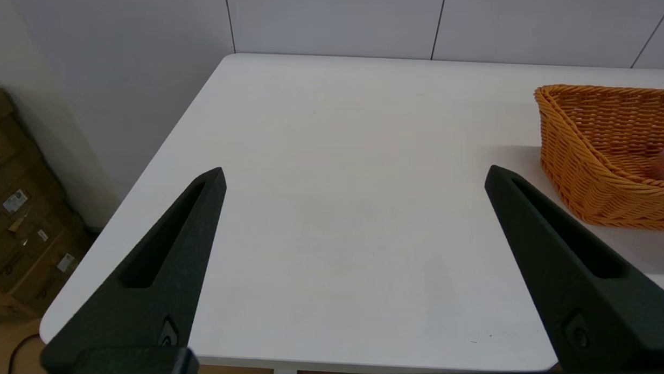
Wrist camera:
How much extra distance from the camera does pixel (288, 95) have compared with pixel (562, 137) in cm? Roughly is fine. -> approx. 20 centimeters
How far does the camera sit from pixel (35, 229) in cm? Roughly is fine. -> approx. 78 centimeters
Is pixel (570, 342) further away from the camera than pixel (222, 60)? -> no
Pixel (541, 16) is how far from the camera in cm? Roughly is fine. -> approx. 65 centimeters
